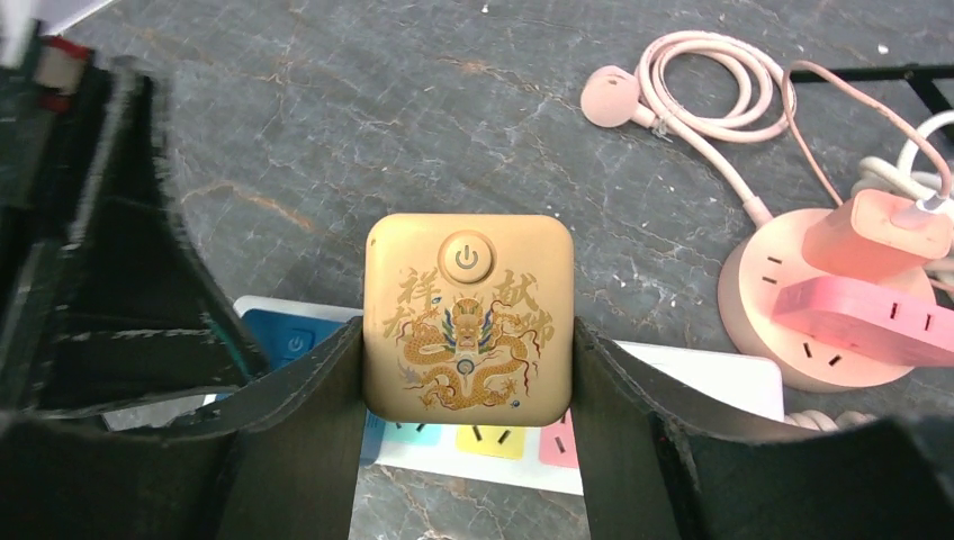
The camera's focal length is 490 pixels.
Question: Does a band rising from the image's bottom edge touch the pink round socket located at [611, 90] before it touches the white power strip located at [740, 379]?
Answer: No.

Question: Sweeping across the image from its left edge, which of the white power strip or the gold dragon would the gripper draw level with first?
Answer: The gold dragon.

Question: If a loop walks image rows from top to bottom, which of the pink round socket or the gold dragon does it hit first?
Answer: The pink round socket.

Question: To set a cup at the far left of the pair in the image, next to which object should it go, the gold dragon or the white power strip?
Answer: The gold dragon.

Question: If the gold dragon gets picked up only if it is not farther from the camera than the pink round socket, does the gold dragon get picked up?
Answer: Yes.

